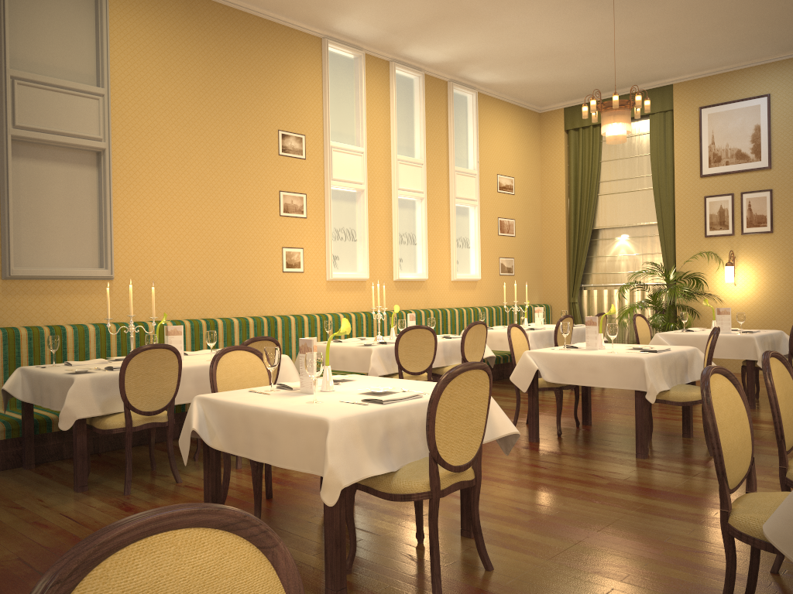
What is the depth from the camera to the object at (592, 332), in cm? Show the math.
Edges: (591, 316), (592, 349)
True size parallel to the image plane ≈ 27.9 cm
Size in the image = √((592 - 591)² + (349 - 316)²) = 33 px
Focal length ≈ 690 px
Depth = focal length × true size / size in the image = 690 × 27.9 / 33 = 583.4 cm
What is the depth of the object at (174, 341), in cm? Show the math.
Edges: (181, 325), (181, 357)
True size parallel to the image plane ≈ 25.7 cm
Size in the image = 357 - 325 = 32 px
Depth = focal length × true size / size in the image = 690 × 25.7 / 32 = 554.2 cm
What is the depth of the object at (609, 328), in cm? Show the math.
Edges: (612, 304), (611, 347)
True size parallel to the image plane ≈ 36.4 cm
Size in the image = √((612 - 611)² + (347 - 304)²) = 43 px
Depth = focal length × true size / size in the image = 690 × 36.4 / 43 = 584.1 cm
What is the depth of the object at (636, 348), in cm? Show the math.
Edges: (626, 347), (648, 349)
True size parallel to the image plane ≈ 18.2 cm
Size in the image = √((648 - 626)² + (349 - 347)²) = 22 px
Depth = focal length × true size / size in the image = 690 × 18.2 / 22 = 570.8 cm
